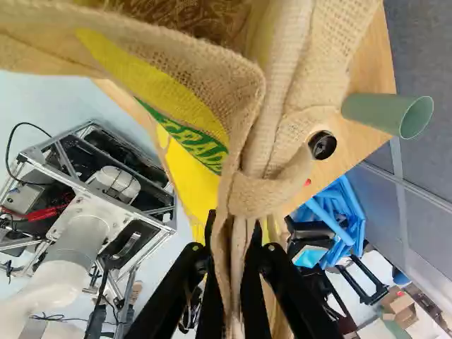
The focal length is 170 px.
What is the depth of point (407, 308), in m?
3.532
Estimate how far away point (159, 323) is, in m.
0.081
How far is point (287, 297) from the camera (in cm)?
9.7
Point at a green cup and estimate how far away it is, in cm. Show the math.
Location: (385, 113)
Opposite edges: (386, 132), (388, 94)
Size in the image = sqrt((388 - 386)^2 + (132 - 94)^2) = 38 px
Actual size: about 8.2 cm
Distance = focal length * actual size / size in the image = 170 * 8.2 / 38 = 36.7 cm
